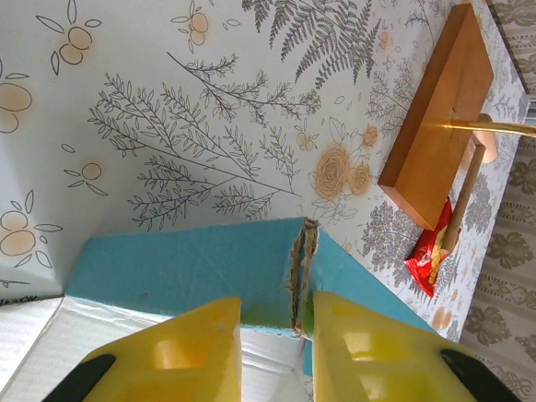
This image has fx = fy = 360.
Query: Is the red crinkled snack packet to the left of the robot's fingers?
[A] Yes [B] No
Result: [B]
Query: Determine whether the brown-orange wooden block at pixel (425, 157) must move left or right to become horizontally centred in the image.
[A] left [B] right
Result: [A]
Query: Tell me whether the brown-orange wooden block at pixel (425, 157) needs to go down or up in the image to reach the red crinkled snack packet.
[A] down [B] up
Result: [A]
